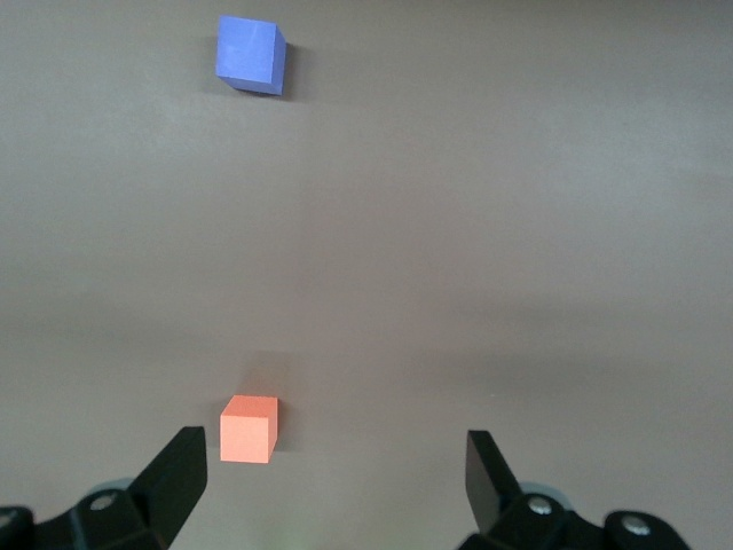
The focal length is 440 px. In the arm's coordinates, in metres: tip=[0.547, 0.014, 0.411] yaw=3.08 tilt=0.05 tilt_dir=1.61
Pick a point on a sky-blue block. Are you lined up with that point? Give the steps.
Sky-blue block: pixel (250, 50)
Spot straight below the gripper: (356, 268)
Error right in the image: about -0.107 m
Error up in the image: about 0.245 m
Image right, in the arm's axes = (cos(yaw), sin(yaw)) = (cos(3.08), sin(3.08)) = (-0.998, 0.062)
Image up, in the arm's axes = (-sin(yaw), cos(yaw)) = (-0.062, -0.998)
Move = error right * image right + error up * image up = -0.107 * (-0.998, 0.062) + 0.245 * (-0.062, -0.998) = (0.092, -0.251) m
New position = tip + move = (0.547, 0.014) + (0.092, -0.251) = (0.639, -0.237) m
Length of the move = sqrt(0.092^2 + (-0.251)^2) = 0.267 m
Lined up (within 0.02 m)? 0.267 >= 0.02, so no
